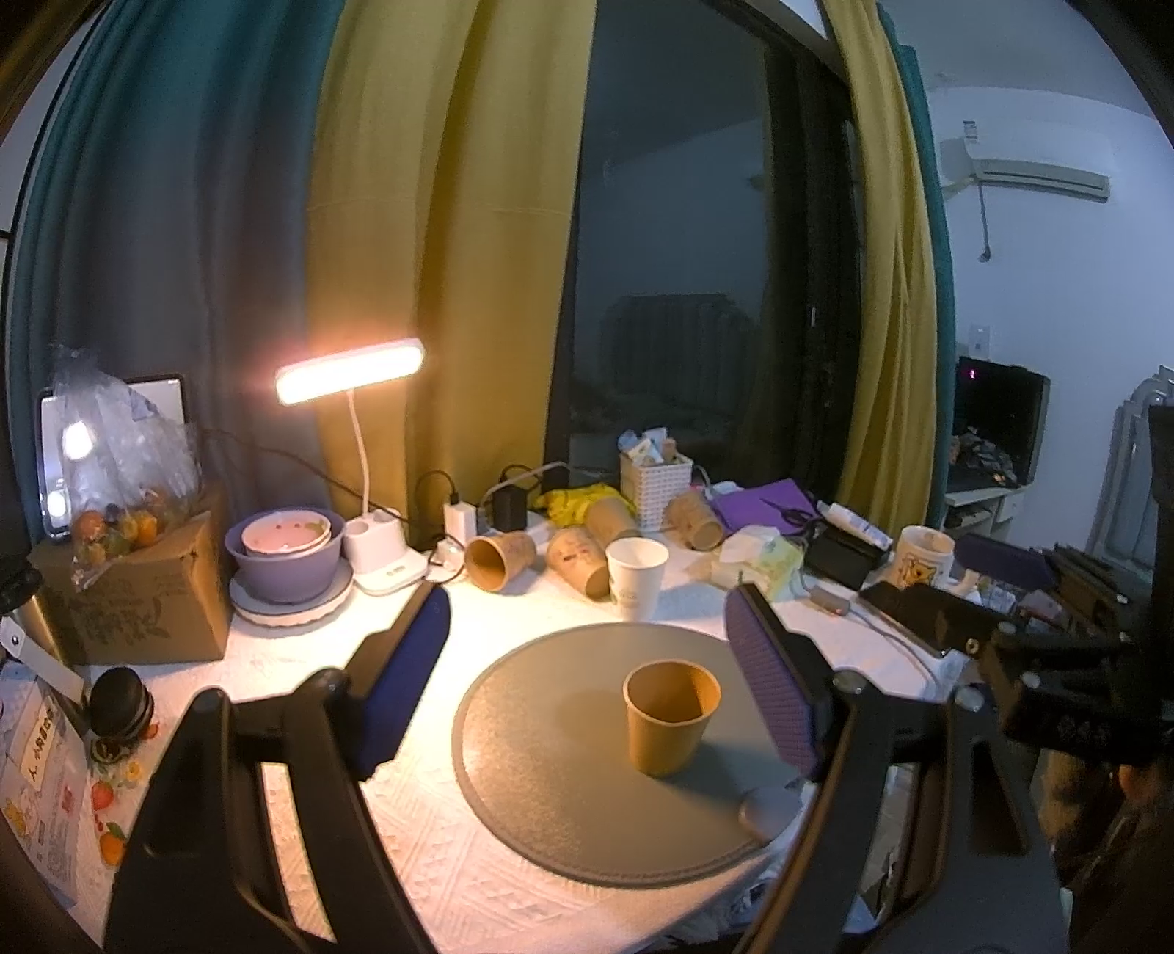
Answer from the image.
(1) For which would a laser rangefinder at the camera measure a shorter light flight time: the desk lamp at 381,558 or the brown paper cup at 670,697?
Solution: the brown paper cup
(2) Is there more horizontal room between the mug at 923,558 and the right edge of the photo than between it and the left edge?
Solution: no
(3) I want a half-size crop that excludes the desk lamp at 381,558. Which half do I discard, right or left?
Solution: left
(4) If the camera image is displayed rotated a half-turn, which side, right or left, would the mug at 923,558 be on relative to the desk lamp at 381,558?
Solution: left
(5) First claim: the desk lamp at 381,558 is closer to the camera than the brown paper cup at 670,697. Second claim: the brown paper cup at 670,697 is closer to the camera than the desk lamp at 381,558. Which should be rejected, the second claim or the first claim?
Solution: the first claim
